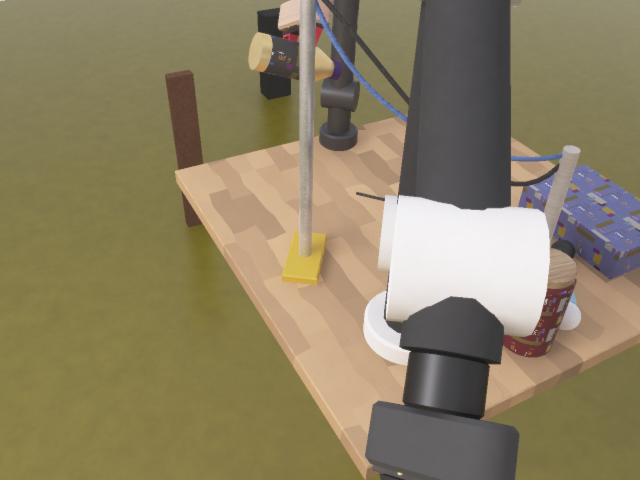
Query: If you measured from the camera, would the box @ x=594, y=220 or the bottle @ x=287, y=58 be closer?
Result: It's the bottle.
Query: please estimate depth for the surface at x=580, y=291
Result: 3.2 feet.
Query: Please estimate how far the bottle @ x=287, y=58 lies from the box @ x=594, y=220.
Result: The distance is about 1.9 feet.
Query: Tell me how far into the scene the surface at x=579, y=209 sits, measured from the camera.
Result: I'd estimate 3.5 feet.
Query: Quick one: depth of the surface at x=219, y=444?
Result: 5.4 feet from the camera.
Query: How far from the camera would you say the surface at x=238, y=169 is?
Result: Its depth is about 4.1 feet.
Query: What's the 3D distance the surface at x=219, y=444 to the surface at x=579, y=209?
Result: The distance is about 3.6 feet.
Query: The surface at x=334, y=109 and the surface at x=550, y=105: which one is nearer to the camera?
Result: I'd say the surface at x=334, y=109.
